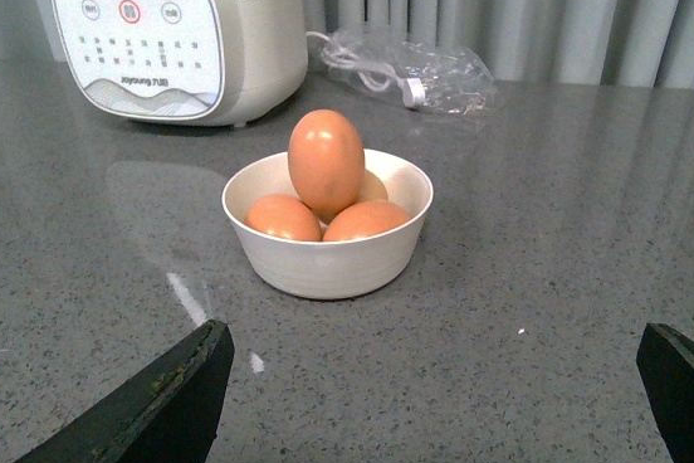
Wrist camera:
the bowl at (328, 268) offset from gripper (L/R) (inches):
left 1.4
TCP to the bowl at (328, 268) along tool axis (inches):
5.1
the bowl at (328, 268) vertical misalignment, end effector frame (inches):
down 3.0
